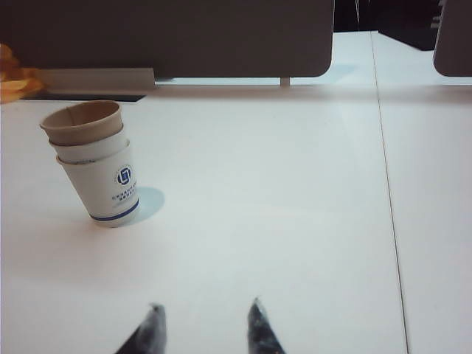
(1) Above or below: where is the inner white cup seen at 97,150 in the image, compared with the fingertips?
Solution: In the image, the inner white cup seen at 97,150 is above the fingertips.
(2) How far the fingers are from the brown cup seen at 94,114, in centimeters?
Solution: About 32.8 centimeters from the brown cup seen at 94,114.
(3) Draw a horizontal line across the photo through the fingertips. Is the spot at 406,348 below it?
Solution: Yes.
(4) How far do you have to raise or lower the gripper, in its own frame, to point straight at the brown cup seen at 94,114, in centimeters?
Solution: The up/down offset of the brown cup seen at 94,114 from the tool axis, in the tool frame, is 5.4 centimeters down.
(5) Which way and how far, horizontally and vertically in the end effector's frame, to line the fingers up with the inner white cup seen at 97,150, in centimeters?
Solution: In the gripper's frame, pointing the fingers straight at the inner white cup seen at 97,150 calls for a shift of 13.3 centimeters to the left and 6.7 centimeters down.
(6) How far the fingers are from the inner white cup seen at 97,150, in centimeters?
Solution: About 26.8 centimeters from the inner white cup seen at 97,150.
